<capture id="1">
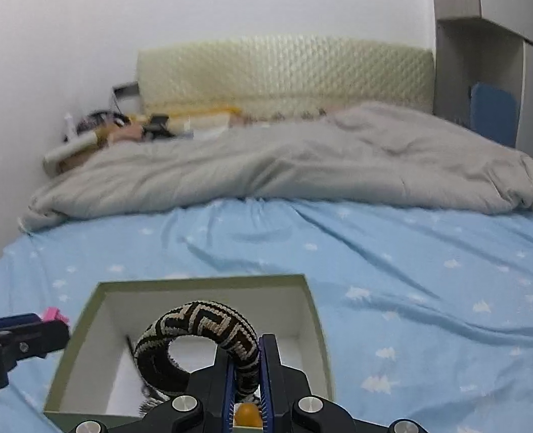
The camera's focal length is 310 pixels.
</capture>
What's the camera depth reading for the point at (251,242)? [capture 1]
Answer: 0.582 m
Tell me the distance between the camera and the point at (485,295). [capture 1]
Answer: 0.429 m
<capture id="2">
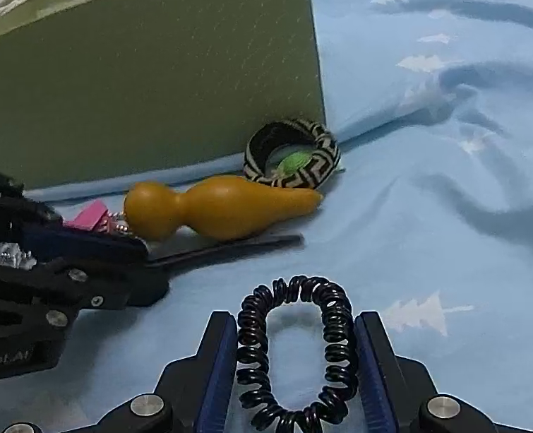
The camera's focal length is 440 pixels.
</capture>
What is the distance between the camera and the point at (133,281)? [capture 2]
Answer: 0.164 m
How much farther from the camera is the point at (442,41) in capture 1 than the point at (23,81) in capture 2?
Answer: 1.287 m
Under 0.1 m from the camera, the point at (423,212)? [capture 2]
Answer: no
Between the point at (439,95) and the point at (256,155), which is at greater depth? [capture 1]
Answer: the point at (439,95)
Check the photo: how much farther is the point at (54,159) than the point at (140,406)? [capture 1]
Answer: 1.057 m
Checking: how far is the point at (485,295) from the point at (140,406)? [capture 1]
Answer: 0.551 m
